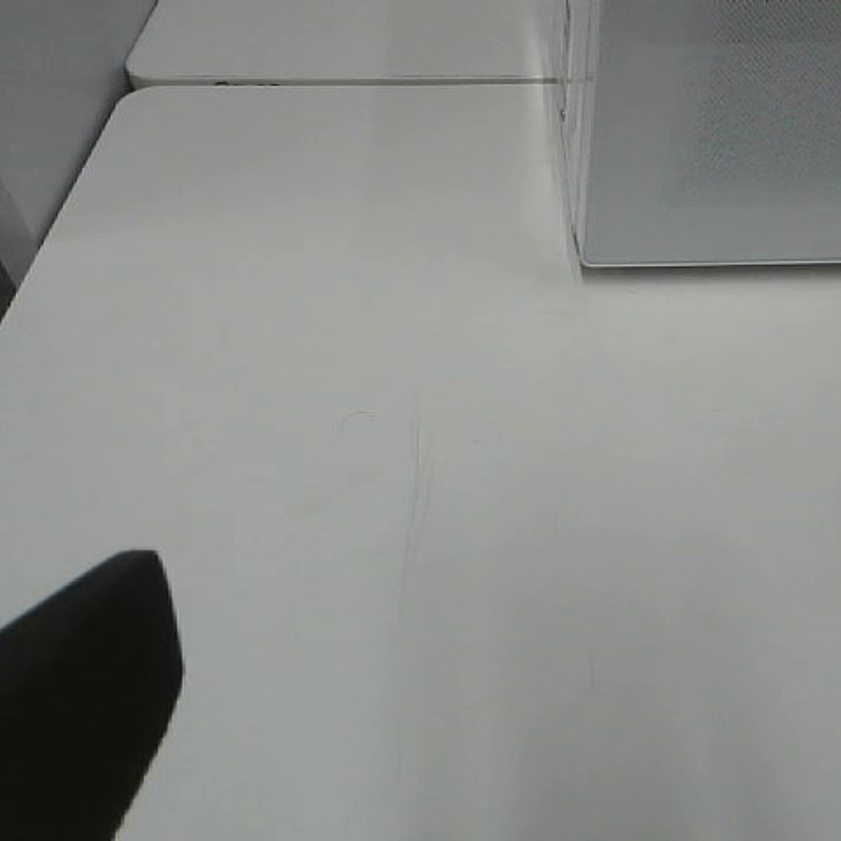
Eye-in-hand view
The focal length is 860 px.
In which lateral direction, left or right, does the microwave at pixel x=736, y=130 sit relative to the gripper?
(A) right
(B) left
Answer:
(A) right
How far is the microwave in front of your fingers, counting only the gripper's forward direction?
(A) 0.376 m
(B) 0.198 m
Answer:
(A) 0.376 m
